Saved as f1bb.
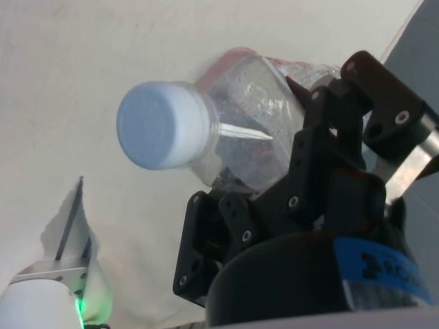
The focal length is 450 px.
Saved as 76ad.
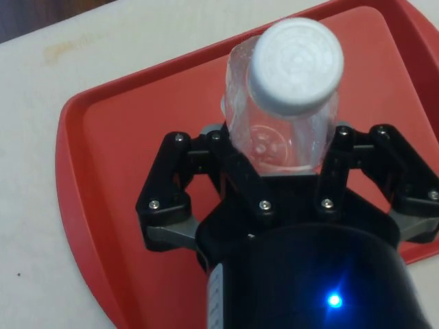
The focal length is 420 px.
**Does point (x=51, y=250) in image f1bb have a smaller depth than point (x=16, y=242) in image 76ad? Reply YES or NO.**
NO

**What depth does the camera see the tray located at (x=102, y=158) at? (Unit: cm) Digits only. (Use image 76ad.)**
42.1

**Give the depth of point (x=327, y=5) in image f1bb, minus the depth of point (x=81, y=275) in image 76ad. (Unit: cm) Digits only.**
19.2

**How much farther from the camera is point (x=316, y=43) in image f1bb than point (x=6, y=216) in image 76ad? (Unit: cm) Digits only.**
21.5

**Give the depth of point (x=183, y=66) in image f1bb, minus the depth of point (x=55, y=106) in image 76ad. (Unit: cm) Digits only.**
12.3

